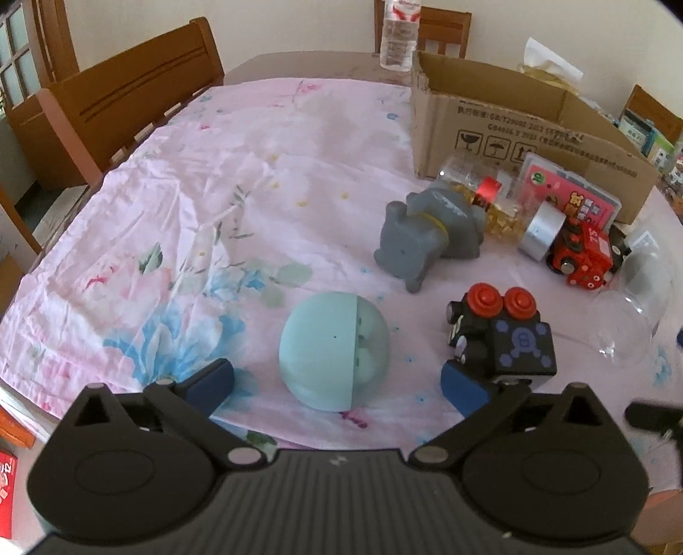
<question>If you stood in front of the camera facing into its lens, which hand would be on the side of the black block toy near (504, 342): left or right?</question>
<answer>Left.</answer>
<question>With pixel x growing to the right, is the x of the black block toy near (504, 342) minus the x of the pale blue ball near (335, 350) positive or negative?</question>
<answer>Positive.</answer>
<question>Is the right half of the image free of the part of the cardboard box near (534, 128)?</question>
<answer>No.</answer>
